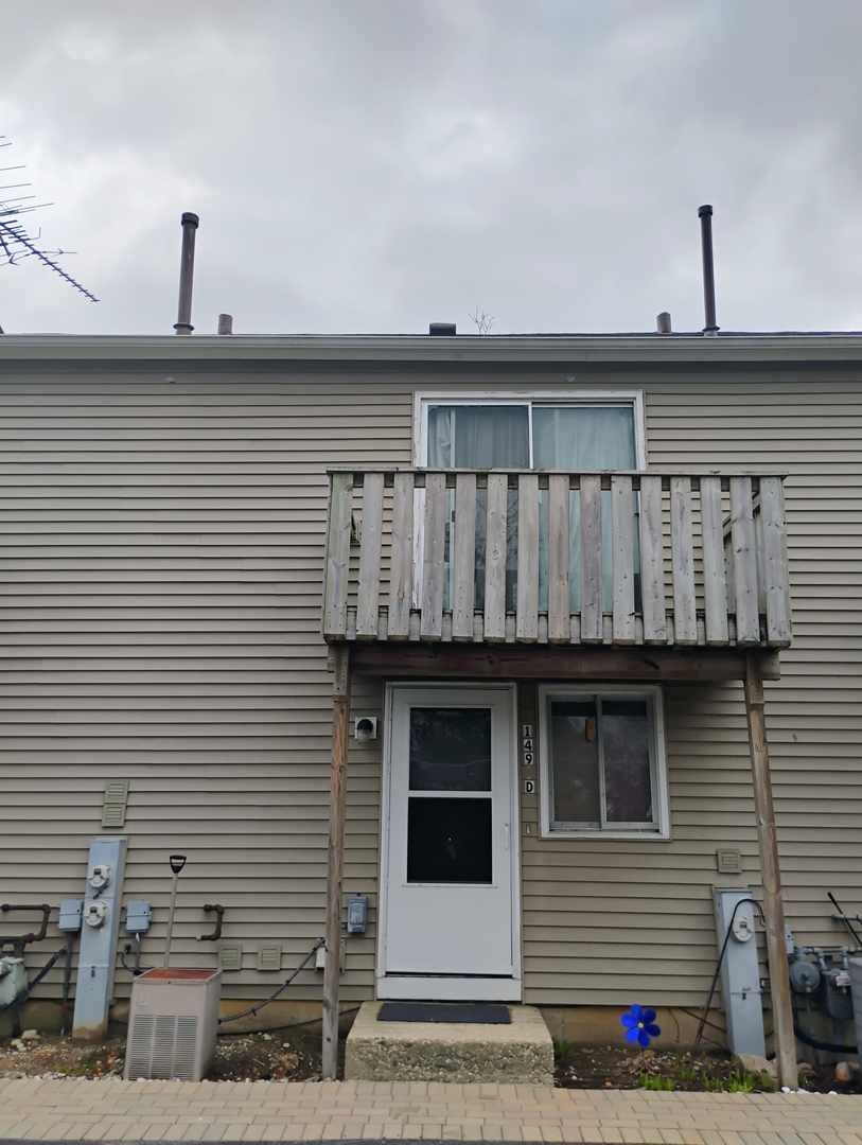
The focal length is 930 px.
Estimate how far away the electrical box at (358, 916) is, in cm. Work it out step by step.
Endpoints: (358, 894), (356, 933)
True size ≈ 28.0 cm
Size in pixels = √((358 - 356)² + (933 - 894)²) = 39 px
Distance = focal length · true size / size in pixels = 930 · 28.0 / 39 = 667.7 cm
